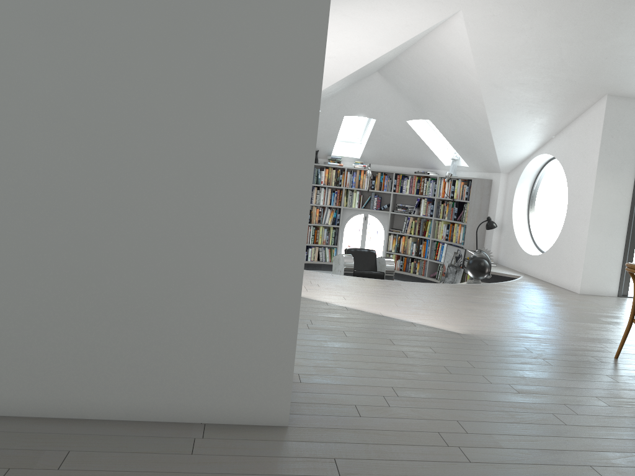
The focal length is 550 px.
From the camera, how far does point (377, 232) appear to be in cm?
3609

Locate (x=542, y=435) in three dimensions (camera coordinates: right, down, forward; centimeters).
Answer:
(107, 102, 262)

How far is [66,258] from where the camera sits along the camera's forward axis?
2.25m

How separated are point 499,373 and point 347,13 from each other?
3715 millimetres

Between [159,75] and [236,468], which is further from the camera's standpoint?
[159,75]

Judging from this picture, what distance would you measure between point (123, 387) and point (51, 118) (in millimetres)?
1151

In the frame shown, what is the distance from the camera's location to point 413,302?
5.31 m

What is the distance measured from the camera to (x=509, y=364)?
3679 millimetres

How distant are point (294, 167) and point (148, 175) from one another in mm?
604

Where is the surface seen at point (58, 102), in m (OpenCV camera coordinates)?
(-1.03, -0.48, 2.20)

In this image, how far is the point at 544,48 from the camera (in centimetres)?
584

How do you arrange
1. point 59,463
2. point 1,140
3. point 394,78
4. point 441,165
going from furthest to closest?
point 441,165, point 394,78, point 1,140, point 59,463

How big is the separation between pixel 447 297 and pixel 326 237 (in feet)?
16.7

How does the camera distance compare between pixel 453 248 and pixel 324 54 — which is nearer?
pixel 324 54

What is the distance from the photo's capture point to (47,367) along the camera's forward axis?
2286mm

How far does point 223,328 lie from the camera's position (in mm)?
2367

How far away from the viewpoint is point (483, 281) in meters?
8.06

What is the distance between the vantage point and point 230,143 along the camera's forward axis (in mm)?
2299

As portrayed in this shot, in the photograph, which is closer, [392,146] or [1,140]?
[1,140]

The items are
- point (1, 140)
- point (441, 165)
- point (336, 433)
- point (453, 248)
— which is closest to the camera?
point (1, 140)

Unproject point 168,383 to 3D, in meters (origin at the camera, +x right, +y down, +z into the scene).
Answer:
(-0.64, 0.70, 2.36)

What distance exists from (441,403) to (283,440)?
3.23ft

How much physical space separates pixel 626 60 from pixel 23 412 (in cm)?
642
